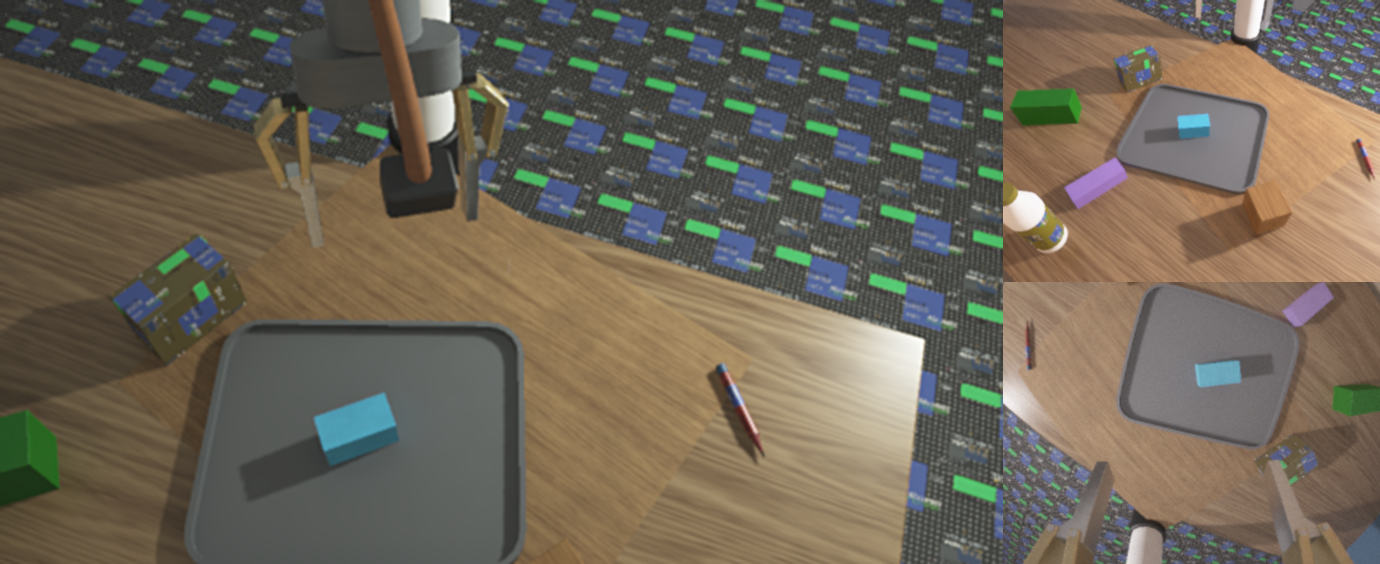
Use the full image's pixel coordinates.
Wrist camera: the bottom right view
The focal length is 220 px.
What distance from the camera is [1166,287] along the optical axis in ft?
1.036

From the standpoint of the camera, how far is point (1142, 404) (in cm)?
38.1

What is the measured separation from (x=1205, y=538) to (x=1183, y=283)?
5.533 ft

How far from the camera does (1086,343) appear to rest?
1.114 feet

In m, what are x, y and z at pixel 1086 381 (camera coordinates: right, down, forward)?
(-0.193, -0.074, 0.361)

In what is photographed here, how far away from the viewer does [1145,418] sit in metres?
0.390

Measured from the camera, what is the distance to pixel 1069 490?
1316 millimetres

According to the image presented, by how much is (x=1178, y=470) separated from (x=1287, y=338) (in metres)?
0.340

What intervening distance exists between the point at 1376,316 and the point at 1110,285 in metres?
0.631

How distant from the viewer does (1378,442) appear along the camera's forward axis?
18.80 inches

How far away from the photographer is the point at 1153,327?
0.341 metres

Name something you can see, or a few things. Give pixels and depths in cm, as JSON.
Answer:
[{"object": "pen", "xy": [1028, 346], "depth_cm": 31.9}, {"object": "block", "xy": [1217, 372], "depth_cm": 33.9}, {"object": "tray", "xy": [1205, 337], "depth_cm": 35.4}, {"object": "box", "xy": [1291, 458], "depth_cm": 37.3}]

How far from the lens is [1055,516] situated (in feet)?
4.552

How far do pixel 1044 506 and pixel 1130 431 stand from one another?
1559mm

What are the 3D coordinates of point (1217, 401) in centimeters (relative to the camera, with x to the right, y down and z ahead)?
(4.9, -3.9, 39.1)
